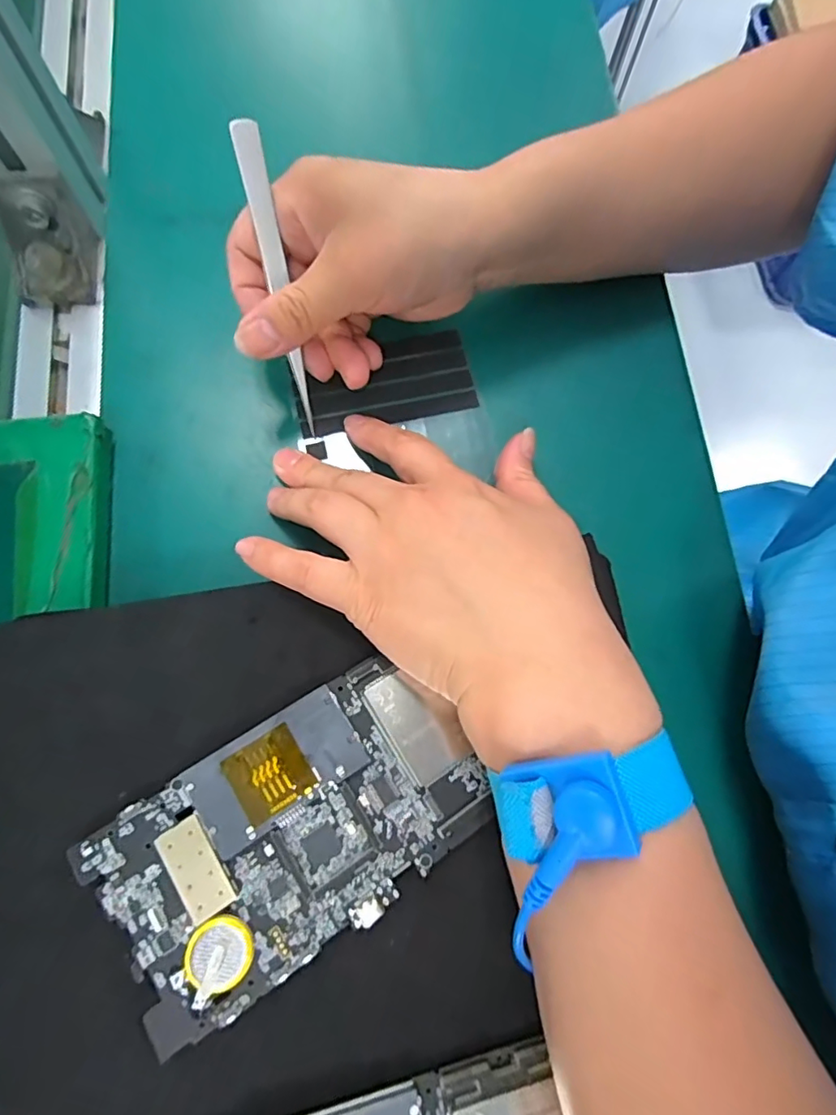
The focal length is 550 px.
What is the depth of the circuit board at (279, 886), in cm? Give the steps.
Opposite edges: (131, 965), (469, 751)
Physical size across the view: about 13.6 cm
Apparent size = sqrt((469 - 131)^2 + (965 - 751)^2) = 400 px
Distance from the camera = focal length * physical size / apparent size = 550 * 13.6 / 400 = 18.7 cm
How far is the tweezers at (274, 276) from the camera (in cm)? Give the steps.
Opposite edges: (236, 118), (314, 435)
Physical size across the view: about 14.2 cm
Apparent size = sqrt((314 - 236)^2 + (435 - 118)^2) = 326 px
Distance from the camera = focal length * physical size / apparent size = 550 * 14.2 / 326 = 24.0 cm
